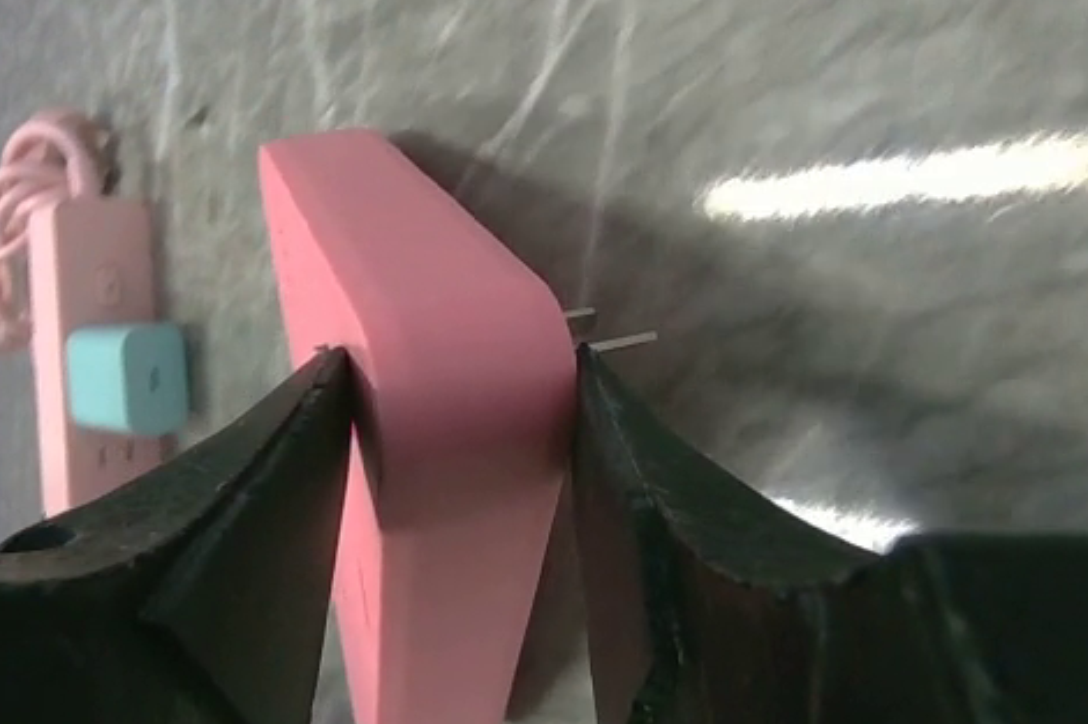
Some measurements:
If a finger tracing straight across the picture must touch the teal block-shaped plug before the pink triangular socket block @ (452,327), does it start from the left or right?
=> left
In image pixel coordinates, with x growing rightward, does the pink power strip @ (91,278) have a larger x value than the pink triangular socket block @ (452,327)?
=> no
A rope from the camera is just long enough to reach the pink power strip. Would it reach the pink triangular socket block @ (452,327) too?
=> yes
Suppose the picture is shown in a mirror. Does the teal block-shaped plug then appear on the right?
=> yes
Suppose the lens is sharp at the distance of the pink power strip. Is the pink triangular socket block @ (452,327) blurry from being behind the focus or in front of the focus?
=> in front of the focus
